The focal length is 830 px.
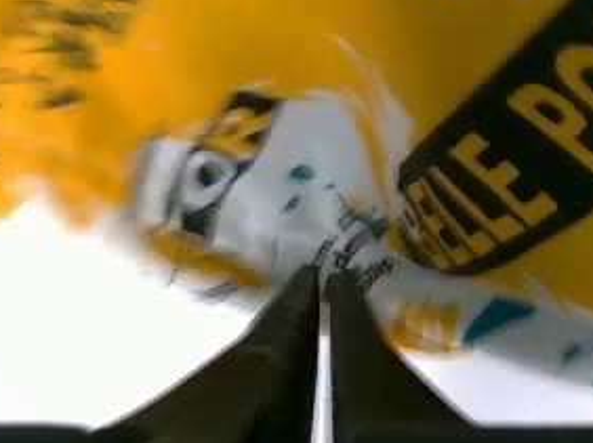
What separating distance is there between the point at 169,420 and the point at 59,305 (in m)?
0.094

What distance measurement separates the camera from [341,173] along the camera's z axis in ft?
0.490

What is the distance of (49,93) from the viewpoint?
0.465 ft

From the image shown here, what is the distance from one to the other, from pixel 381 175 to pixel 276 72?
2.7 cm

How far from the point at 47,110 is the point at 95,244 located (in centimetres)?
3.0

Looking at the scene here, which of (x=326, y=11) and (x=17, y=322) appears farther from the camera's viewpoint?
(x=17, y=322)

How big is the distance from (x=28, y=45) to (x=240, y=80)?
0.035 metres

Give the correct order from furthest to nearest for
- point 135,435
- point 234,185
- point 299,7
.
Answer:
point 234,185 → point 299,7 → point 135,435

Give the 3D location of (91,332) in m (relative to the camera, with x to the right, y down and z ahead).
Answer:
(-0.042, 0.023, 0.174)

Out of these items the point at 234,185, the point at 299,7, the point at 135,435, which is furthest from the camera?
the point at 234,185

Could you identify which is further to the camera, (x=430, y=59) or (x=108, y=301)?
(x=108, y=301)

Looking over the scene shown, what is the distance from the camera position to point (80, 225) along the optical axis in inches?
6.26

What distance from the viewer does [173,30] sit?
0.445 feet

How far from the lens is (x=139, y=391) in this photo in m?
0.183

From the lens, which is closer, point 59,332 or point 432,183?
point 432,183

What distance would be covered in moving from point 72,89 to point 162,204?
27 millimetres

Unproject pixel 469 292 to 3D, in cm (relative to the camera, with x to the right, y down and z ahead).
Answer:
(3.3, 1.4, 15.6)

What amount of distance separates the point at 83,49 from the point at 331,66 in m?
0.041

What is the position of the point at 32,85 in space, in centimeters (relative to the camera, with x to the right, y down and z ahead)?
(-4.4, -2.3, 14.1)

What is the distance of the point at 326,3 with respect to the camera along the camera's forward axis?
0.430 ft

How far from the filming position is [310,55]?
137 millimetres

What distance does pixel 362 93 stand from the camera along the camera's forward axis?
0.140 meters

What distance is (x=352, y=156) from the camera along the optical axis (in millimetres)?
147
